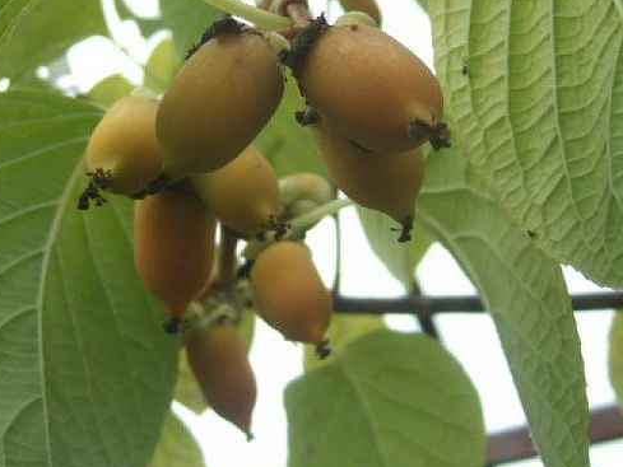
1. What's the as-the-crow-flies distance from the cluster of fruit seen at 243,188 to the small unripe fruit seen at 370,88?
42 millimeters
2. Say the depth of the cluster of fruit seen at 243,188.
300 millimeters
3. Compute the depth of the blurred leaf seen at 519,312 in camera coordinates.
325 millimeters
4. Please tell me the depth of the yellow fruit seen at 218,102 as seen from the camera.
269 millimeters
5. If I'm looking through this camera, how far away is the green leaf seen at 23,312?
344 millimeters
6. How far is the blurred leaf seen at 519,312 located from the yellow fruit seen at 218,102?
85 millimeters
